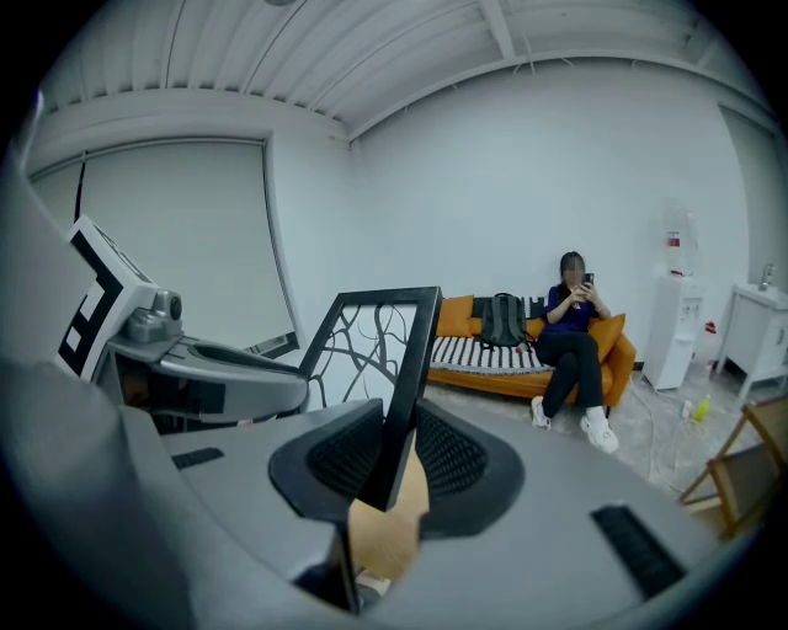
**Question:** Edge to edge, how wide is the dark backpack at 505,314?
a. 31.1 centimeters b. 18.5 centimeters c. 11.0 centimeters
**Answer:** a. 31.1 centimeters

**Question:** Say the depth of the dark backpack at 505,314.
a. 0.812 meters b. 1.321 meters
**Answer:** b. 1.321 meters

